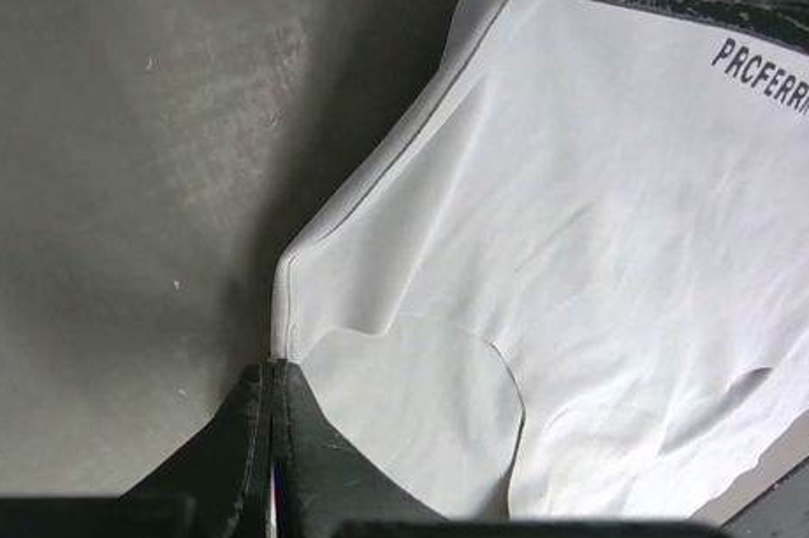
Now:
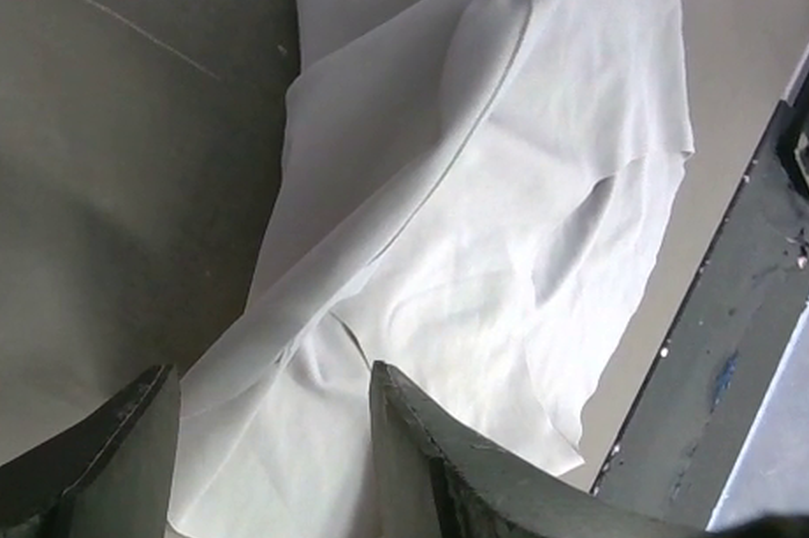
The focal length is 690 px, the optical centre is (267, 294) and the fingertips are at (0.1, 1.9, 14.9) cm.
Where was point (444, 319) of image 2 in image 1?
[590, 434]
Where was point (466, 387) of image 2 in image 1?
[572, 501]
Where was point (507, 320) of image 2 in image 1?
[633, 457]
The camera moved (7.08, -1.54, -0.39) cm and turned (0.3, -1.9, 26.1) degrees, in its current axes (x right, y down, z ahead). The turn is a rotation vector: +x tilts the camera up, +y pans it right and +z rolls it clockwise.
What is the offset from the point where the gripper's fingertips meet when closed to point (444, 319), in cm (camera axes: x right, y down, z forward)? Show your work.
In image 1: (590, 434)
Lens distortion: small
Corrected for the turn = (590, 434) rotated by (-0.3, 1.9, -26.1) degrees = (648, 276)
Disparity in x = 648 − 444 = 204 px
Pixels from centre = 648 − 267 = 381 px
Depth = (focal length × move right − pixels from centre × move ahead) / disparity = (690 × 7.08 − 381 × (-0.39)) / 204 = (4885.2 − (-148.59)) / 204 = 5033.79 / 204 = 24.7 cm
Right of the camera = (x − centre x) × depth / focal length = (444 − 267) × 24.7 / 690 = 6.3 cm
Down from the camera = (y − centre y) × depth / focal length = (319 − 294) × 24.7 / 690 = 0.9 cm
From the fingertips = (right, down, depth) − fingertips = (6.3, 0.9, 24.7) − (0.1, 1.9, 14.9) = (6.2, -1.0, 9.8) cm
Is that point where the fingertips would close? no
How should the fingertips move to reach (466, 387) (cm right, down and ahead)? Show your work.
In image 1: (572, 501)
Lens distortion: small
Corrected for the turn = (572, 501) rotated by (-0.3, 1.9, -26.1) degrees = (662, 345)
Disparity in x = 662 − 466 = 196 px
Pixels from centre = 662 − 267 = 395 px
Depth = (focal length × move right − pixels from centre × move ahead) / disparity = (690 × 7.08 − 395 × (-0.39)) / 196 = (4885.2 − (-154.05)) / 196 = 5039.25 / 196 = 25.7 cm
Right of the camera = (x − centre x) × depth / focal length = (466 − 267) × 25.7 / 690 = 7.4 cm
Down from the camera = (y − centre y) × depth / focal length = (387 − 294) × 25.7 / 690 = 3.5 cm
From the fingertips = (right, down, depth) − fingertips = (7.4, 3.5, 25.7) − (0.1, 1.9, 14.9) = (7.3, 1.6, 10.8) cm
Is that point where the fingertips would close? no
